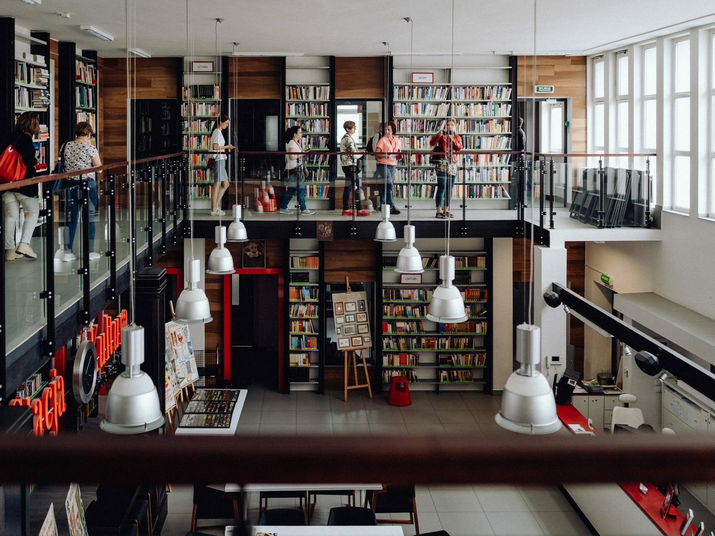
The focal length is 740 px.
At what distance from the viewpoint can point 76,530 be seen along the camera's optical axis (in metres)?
5.61

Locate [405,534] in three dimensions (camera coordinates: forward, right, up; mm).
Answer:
(8171, 530, -2964)

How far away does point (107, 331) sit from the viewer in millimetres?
7673

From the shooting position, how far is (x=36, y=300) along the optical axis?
4.86 meters

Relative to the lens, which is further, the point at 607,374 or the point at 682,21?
the point at 607,374

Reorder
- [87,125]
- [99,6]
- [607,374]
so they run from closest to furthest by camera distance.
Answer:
[87,125], [99,6], [607,374]

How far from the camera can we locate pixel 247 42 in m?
11.1

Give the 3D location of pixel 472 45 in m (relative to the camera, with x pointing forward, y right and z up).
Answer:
(11.31, 1.77, 3.43)

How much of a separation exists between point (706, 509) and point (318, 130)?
817 cm

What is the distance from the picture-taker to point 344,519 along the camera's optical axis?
6.95 m

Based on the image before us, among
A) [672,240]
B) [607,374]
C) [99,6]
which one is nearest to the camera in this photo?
[99,6]

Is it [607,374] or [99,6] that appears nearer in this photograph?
[99,6]

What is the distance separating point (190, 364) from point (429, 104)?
5906 millimetres

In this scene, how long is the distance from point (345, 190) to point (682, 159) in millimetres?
4752

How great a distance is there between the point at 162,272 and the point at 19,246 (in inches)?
139

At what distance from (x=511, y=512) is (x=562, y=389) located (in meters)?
1.84

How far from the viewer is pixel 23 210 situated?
476 cm

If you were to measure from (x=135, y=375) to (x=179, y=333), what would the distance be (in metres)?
7.01

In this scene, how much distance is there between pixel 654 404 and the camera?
10419 millimetres

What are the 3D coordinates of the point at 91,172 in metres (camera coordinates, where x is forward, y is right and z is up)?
(6.22, -2.23, 0.80)

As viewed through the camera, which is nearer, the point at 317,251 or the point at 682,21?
the point at 682,21

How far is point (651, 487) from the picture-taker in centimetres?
742

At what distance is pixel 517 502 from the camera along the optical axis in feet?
29.1
